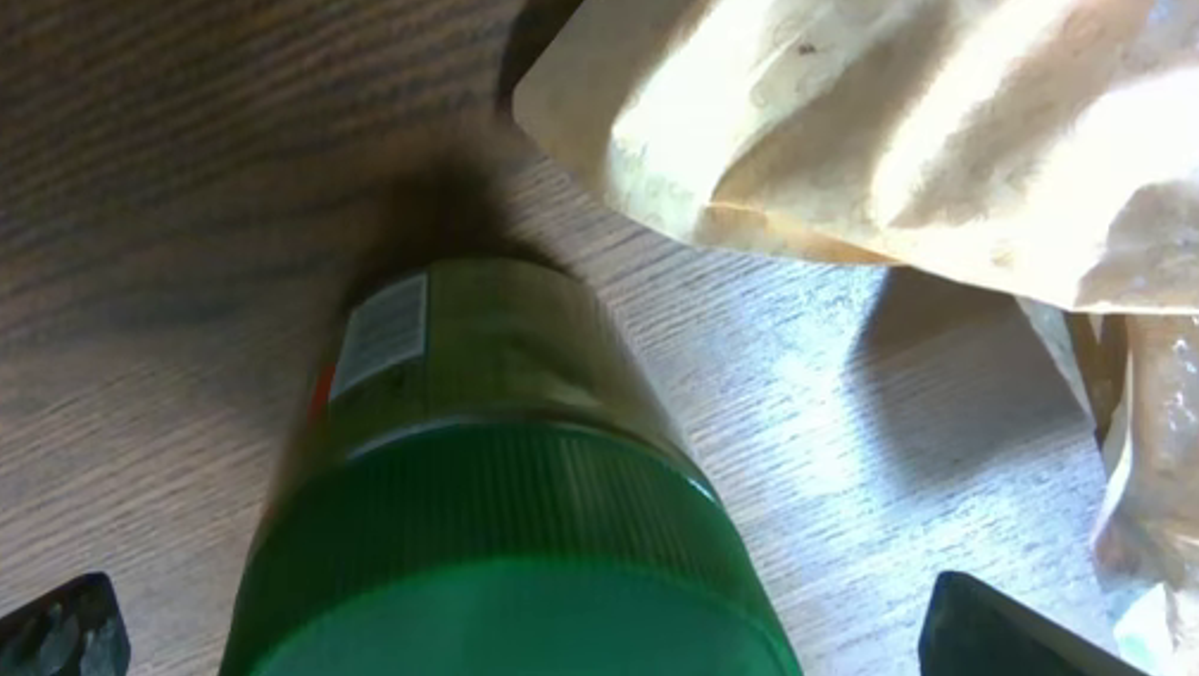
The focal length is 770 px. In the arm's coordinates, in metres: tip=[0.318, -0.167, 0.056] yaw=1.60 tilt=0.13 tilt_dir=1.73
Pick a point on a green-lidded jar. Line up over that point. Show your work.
Green-lidded jar: pixel (505, 610)
Spot straight below the gripper: (526, 614)
Gap right in the image ~ -0.003 m
Gap up in the image ~ 0.018 m
Image right, in the arm's axes = (cos(yaw), sin(yaw)) = (cos(1.60), sin(1.60)) = (-0.029, 1.000)
Image up, in the arm's axes = (-sin(yaw), cos(yaw)) = (-1.000, -0.029)
Move = gap right * image right + gap up * image up = -0.003 * (-0.029, 1.000) + 0.018 * (-1.000, -0.029) = (-0.018, -0.004) m
New position = tip + move = (0.318, -0.167) + (-0.018, -0.004) = (0.300, -0.171) m
Distance to move = sqrt((-0.018)**2 + (-0.004)**2) = 0.018 m
Already lined up (within 0.02 m)? 0.018 < 0.02, so yes
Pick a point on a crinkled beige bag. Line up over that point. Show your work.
Crinkled beige bag: pixel (967, 91)
Spot straight below the gripper: (526, 614)
Gap right in the image ~ 0.066 m
Gap up in the image ~ 0.058 m
Image right, in the arm's axes = (cos(yaw), sin(yaw)) = (cos(1.60), sin(1.60)) = (-0.029, 1.000)
Image up, in the arm's axes = (-sin(yaw), cos(yaw)) = (-1.000, -0.029)
Move = gap right * image right + gap up * image up = 0.066 * (-0.029, 1.000) + 0.058 * (-1.000, -0.029) = (-0.060, 0.064) m
New position = tip + move = (0.318, -0.167) + (-0.060, 0.064) = (0.258, -0.103) m
Distance to move = sqrt((-0.060)**2 + 0.064**2) = 0.088 m
Already lined up (within 0.02 m)? 0.088 >= 0.02, so no
